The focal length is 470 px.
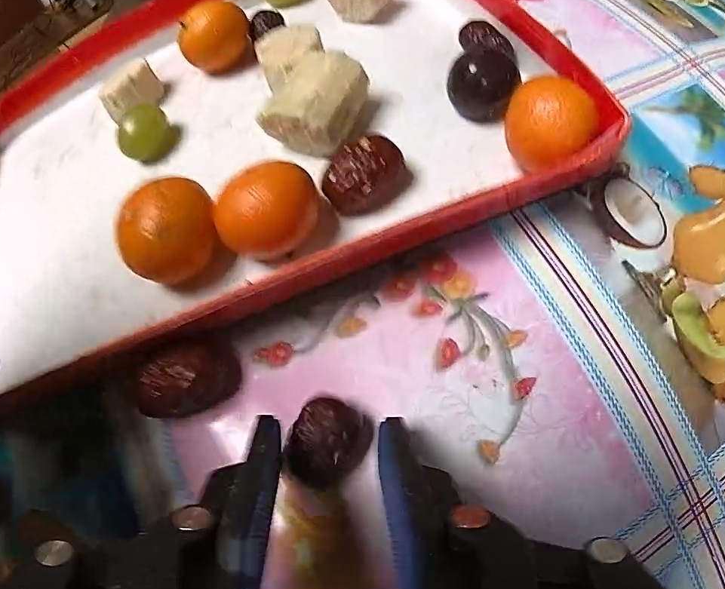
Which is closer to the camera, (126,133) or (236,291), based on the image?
(236,291)

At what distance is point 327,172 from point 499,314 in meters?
0.072

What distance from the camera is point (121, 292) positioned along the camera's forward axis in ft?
0.530

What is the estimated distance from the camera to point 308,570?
0.117 meters

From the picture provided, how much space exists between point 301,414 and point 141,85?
0.573ft

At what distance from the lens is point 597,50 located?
0.186m

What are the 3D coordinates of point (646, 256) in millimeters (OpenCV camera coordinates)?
(101, -14, 142)

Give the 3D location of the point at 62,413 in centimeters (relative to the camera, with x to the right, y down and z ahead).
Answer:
(-11.5, 4.5, 14.7)

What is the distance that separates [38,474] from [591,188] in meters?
0.237

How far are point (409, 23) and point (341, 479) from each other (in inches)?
8.06

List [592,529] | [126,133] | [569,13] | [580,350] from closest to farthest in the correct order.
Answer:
1. [592,529]
2. [580,350]
3. [126,133]
4. [569,13]

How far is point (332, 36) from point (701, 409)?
0.223m

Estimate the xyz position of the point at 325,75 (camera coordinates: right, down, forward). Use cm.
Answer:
(-1.2, -7.8, 15.3)

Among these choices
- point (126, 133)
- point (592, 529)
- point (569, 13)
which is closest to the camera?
point (592, 529)

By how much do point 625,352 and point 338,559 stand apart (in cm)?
10.8

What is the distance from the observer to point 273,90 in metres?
0.184

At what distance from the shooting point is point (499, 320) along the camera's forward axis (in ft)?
0.463

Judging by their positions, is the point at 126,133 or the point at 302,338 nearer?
the point at 302,338

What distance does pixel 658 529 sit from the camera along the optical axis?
106 millimetres

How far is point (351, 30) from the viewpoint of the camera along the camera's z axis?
205mm

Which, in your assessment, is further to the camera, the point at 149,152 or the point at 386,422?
the point at 149,152

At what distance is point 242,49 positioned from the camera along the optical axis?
0.638ft

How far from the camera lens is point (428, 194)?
0.523 ft
